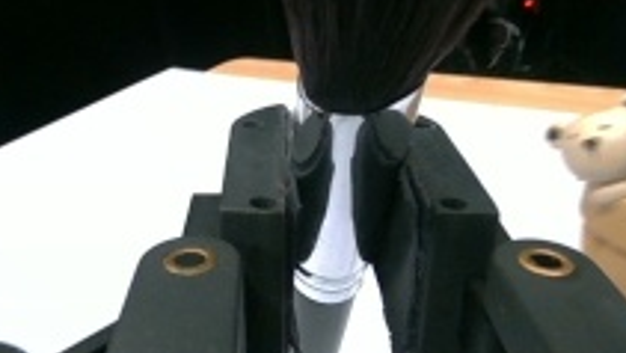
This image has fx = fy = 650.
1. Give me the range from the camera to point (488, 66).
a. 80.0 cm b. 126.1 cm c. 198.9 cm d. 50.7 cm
c
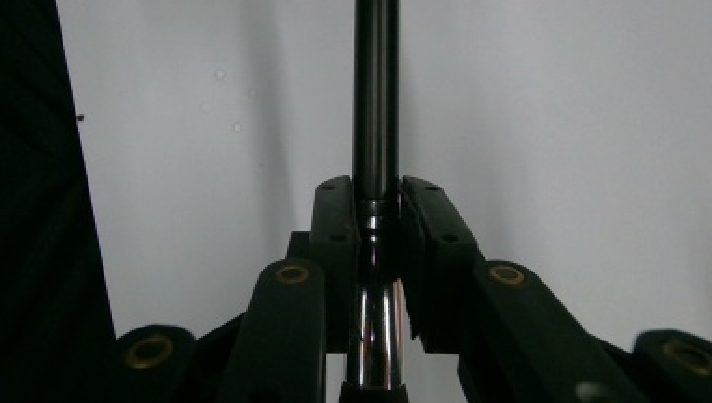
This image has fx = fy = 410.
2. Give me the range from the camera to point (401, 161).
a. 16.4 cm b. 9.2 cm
a
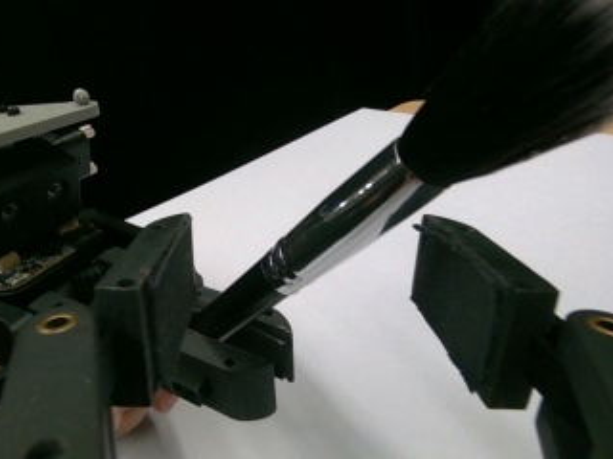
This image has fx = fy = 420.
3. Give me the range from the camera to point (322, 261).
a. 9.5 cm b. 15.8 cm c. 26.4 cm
a
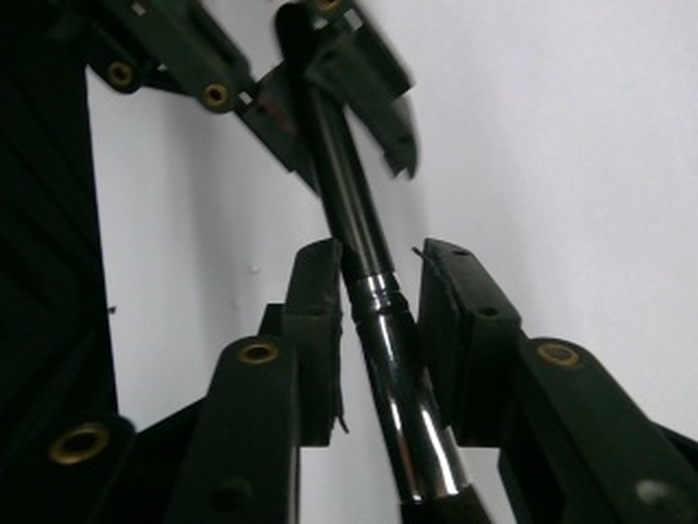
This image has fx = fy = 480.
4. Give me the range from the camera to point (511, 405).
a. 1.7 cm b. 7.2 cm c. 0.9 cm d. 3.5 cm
b
